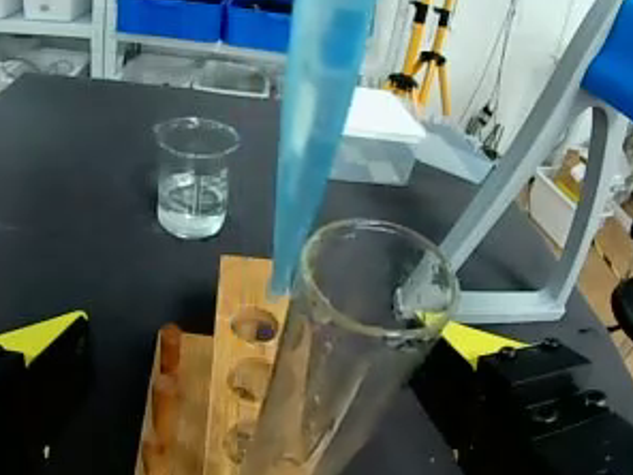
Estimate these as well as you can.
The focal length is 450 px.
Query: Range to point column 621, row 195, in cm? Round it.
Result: 242 cm
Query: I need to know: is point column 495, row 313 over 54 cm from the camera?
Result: no
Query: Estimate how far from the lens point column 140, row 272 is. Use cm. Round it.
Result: 32 cm
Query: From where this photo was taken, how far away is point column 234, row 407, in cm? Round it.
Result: 16 cm
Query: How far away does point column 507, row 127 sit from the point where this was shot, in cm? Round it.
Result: 261 cm
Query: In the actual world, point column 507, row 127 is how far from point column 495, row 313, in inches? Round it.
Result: 102 in
